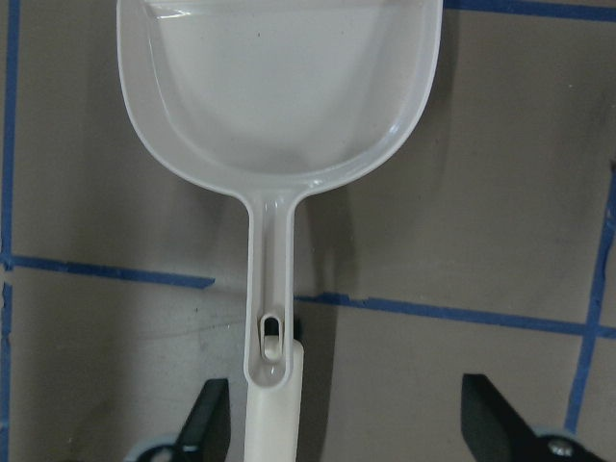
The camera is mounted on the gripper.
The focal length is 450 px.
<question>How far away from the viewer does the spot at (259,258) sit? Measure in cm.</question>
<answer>29.3 centimetres</answer>
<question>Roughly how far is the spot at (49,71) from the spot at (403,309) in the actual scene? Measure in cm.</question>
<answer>35.4 centimetres</answer>
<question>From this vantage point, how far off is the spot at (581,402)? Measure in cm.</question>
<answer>35.8 centimetres</answer>
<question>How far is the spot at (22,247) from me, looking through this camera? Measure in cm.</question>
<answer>38.9 centimetres</answer>
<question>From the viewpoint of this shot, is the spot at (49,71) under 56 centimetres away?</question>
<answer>yep</answer>
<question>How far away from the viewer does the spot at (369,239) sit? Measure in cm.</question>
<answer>36.1 centimetres</answer>
